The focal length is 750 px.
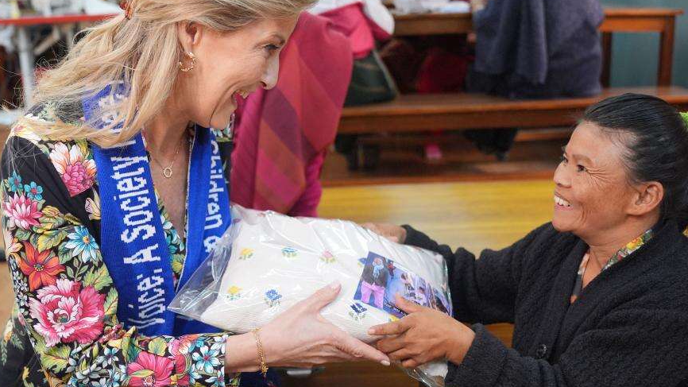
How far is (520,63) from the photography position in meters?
3.22

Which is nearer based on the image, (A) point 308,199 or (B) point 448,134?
(A) point 308,199

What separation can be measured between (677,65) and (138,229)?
3484 mm

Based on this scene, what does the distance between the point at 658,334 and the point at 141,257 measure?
2.49 ft

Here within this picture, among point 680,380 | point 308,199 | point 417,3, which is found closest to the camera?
point 680,380

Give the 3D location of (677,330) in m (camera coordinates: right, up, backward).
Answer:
(0.47, -0.19, -1.03)

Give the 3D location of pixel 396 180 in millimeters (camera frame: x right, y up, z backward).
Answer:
(187, 45, -2644)

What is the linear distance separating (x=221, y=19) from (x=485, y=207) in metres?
1.36

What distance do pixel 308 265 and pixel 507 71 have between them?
244 centimetres

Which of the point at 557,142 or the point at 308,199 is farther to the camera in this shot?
the point at 557,142

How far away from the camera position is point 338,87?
186 centimetres

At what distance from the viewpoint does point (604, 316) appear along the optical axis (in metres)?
1.08

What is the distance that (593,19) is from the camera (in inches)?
128

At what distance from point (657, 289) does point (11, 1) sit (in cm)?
505

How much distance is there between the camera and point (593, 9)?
325 centimetres

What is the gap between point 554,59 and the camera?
327cm

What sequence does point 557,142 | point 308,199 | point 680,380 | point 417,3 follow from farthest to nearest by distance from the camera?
point 557,142 > point 417,3 > point 308,199 > point 680,380

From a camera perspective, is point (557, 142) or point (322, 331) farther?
point (557, 142)

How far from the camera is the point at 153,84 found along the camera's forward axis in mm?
1107

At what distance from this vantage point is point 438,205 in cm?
229

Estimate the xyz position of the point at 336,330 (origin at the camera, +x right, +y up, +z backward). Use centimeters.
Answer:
(-1, -20, -108)

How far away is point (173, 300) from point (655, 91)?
9.15 feet

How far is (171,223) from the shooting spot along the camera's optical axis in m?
1.24
